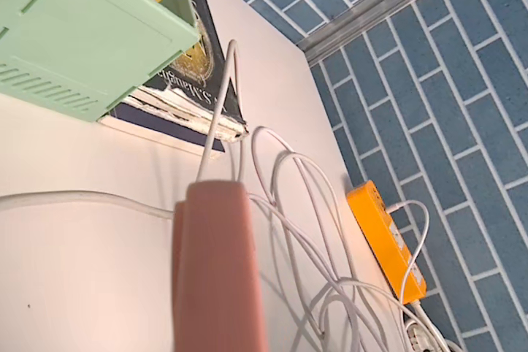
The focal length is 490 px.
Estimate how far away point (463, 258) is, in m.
0.648
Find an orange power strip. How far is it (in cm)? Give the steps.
Location: (365, 200)
Endpoints: (357, 188), (417, 299)
Size in pixels = √((417 − 357)² + (299 − 188)²) = 126 px
Actual size ≈ 15.2 cm
Depth = focal length × actual size / size in pixels = 490 × 15.2 / 126 = 59.1 cm
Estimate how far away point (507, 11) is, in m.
0.641
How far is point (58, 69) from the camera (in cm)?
24.2
